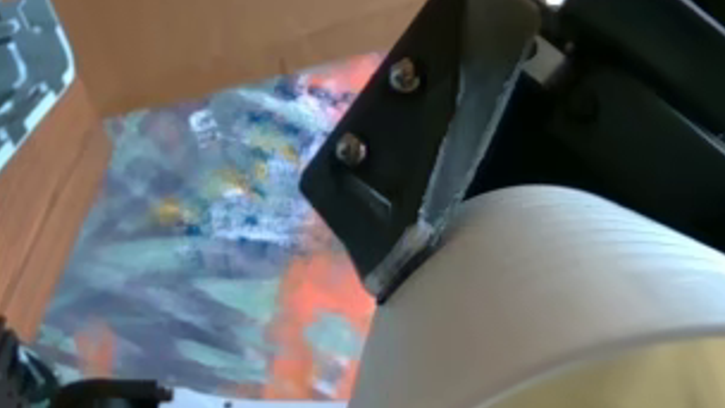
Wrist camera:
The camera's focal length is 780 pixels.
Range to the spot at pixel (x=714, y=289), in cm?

8.3cm

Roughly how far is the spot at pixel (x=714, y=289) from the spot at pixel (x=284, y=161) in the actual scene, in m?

0.902m

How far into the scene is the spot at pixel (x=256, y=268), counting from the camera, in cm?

105.2cm

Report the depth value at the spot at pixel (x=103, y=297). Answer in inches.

42.1in

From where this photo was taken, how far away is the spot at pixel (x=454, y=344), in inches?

3.5in

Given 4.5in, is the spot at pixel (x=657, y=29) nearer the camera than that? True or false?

false

